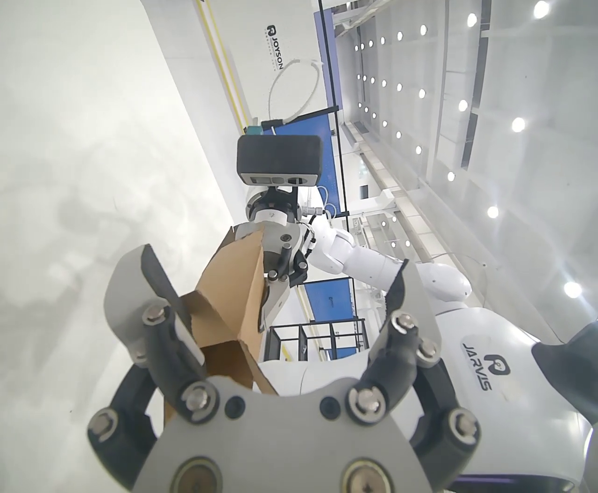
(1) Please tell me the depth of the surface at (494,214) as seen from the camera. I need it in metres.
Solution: It's 3.777 m away.
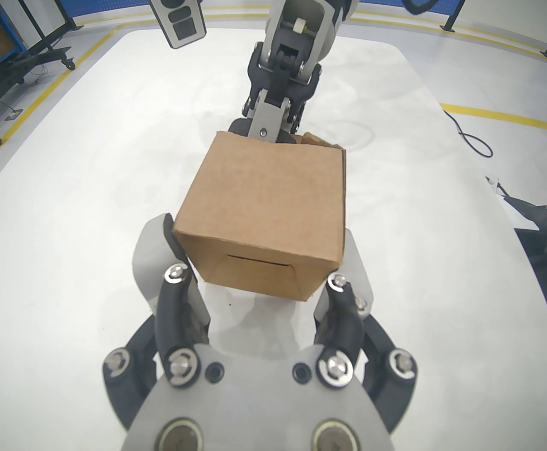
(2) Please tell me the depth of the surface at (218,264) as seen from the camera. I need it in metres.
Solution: It's 0.111 m away.
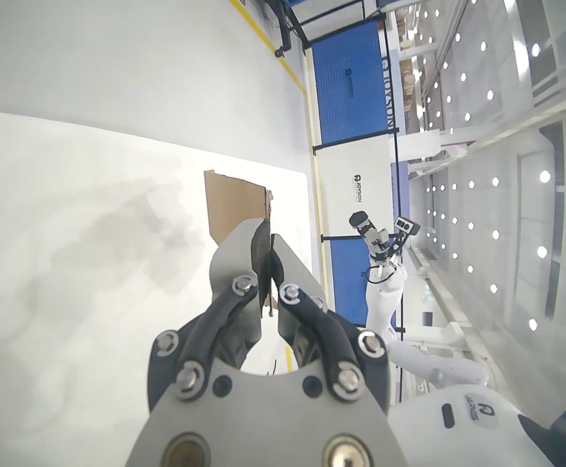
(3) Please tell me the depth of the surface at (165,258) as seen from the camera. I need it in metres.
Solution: It's 0.311 m away.
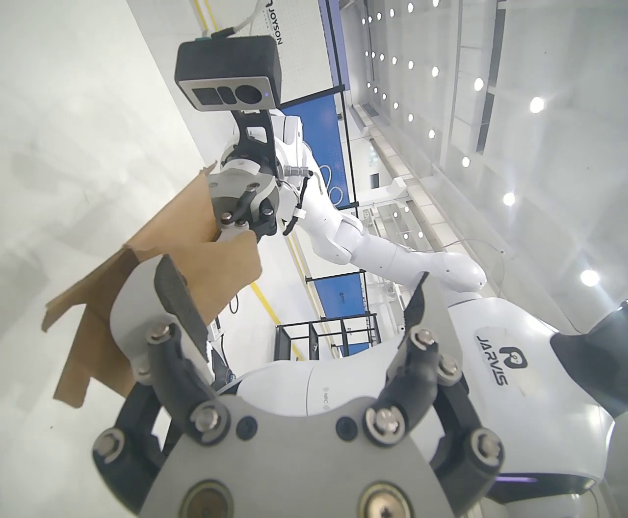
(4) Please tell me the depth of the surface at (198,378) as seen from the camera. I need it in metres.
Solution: It's 0.069 m away.
